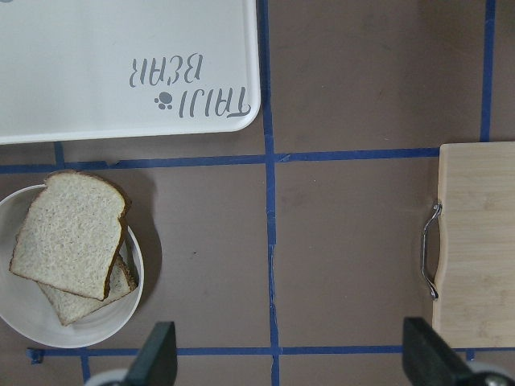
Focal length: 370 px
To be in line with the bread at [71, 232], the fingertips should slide 9 inches to the left.
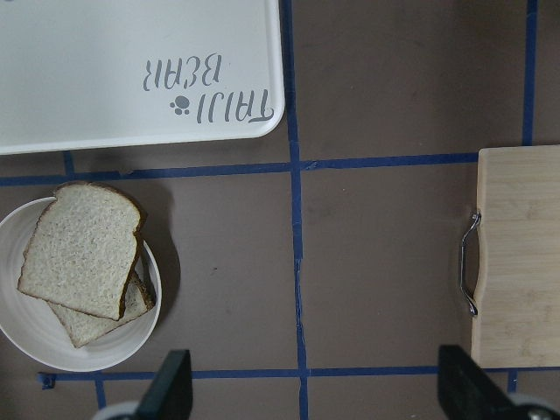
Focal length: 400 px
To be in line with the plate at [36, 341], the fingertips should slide 12 inches to the left.
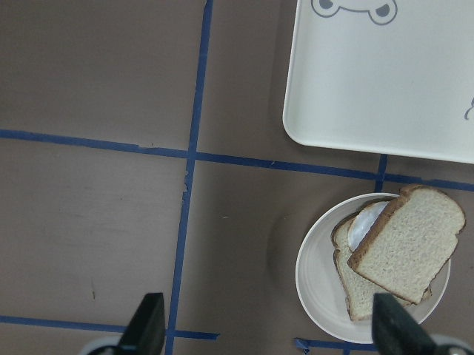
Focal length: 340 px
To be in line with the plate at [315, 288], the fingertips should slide 3 inches to the right.
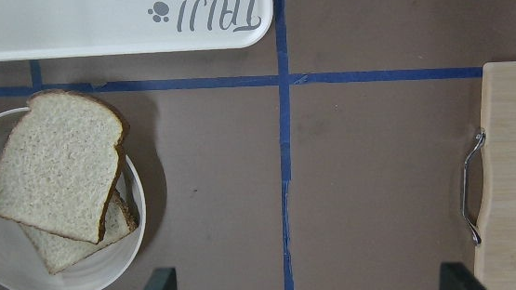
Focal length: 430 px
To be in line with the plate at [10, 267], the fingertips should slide 11 inches to the left.
